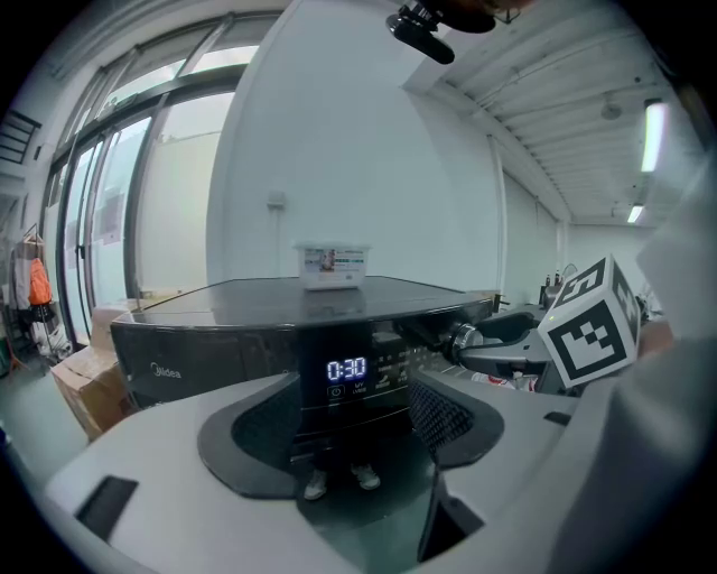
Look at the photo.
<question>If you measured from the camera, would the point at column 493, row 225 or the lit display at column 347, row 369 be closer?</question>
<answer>That would be the lit display at column 347, row 369.</answer>
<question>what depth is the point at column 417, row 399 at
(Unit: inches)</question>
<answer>That's 3.1 inches.</answer>
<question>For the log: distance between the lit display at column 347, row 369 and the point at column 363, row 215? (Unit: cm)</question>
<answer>It comes to 93.4 centimetres.</answer>
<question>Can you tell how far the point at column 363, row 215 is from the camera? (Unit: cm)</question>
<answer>The camera is 94.4 centimetres from the point at column 363, row 215.</answer>
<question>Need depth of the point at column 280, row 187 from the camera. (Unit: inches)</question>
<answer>30.7 inches.</answer>
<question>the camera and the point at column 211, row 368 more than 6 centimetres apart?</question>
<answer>yes</answer>
